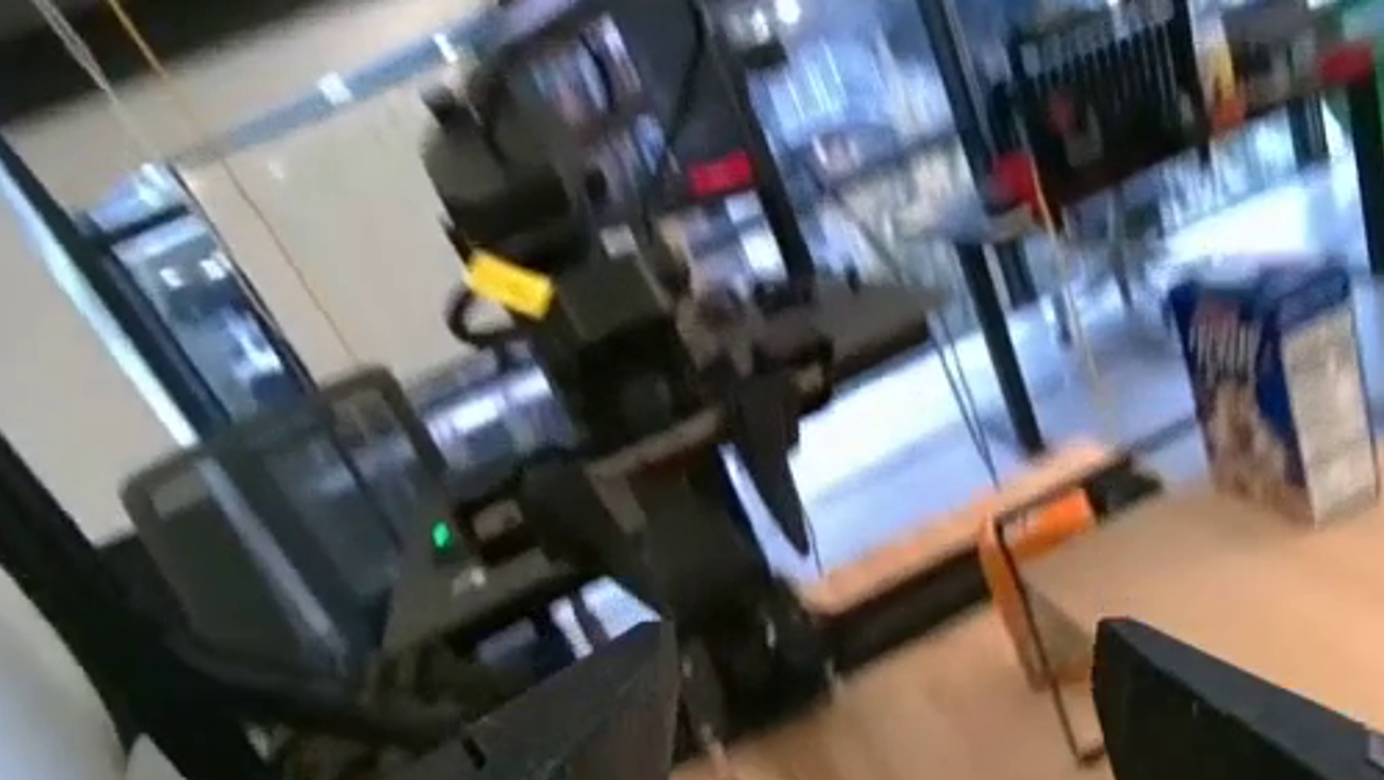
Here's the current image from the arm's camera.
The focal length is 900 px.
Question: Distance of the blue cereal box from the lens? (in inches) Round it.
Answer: Measured from the camera, the blue cereal box is 15 in away.

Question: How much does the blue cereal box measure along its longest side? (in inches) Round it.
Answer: The maximum extent of the blue cereal box is roughly 5 in.

